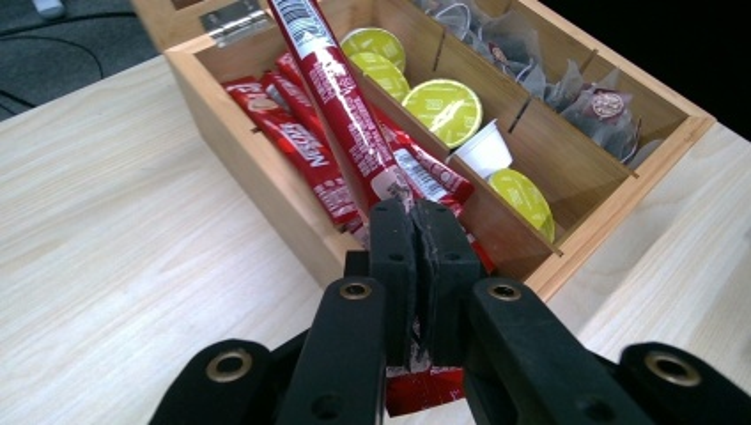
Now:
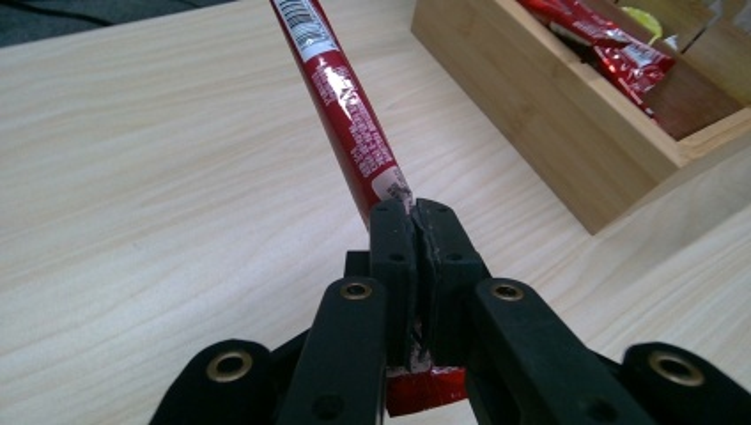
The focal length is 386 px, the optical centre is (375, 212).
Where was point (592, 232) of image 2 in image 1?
hidden
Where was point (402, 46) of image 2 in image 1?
[192, 164]
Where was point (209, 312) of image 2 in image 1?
out of view
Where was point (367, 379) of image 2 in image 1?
on the gripper
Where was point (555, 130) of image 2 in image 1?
hidden
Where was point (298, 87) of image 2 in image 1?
[41, 263]
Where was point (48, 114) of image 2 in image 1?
out of view
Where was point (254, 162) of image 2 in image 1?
out of view
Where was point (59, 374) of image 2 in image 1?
out of view
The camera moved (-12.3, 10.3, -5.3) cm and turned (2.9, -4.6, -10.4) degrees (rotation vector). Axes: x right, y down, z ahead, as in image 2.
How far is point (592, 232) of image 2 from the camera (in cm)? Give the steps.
Match in image 1: hidden, so can't triangulate
Depth by eye ≈ 25.1 cm
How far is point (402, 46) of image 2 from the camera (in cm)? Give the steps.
Match in image 1: (192, 164)
Lens distortion: small
Corrected for the turn = (192, 164) rotated by (-2.9, 4.6, 10.4) degrees = (239, 157)
Disparity in x = 239 - 402 = -163 px
Pixels from centre = 239 - 375 = -136 px
Depth = (focal length · move right - pixels from centre · move ahead) / disparity = (386 · (-12.3) - (-136) · (-5.3)) / (-163) = (-4747.8 - 720.8) / (-163) = -5468.6 / (-163) = 33.5 cm
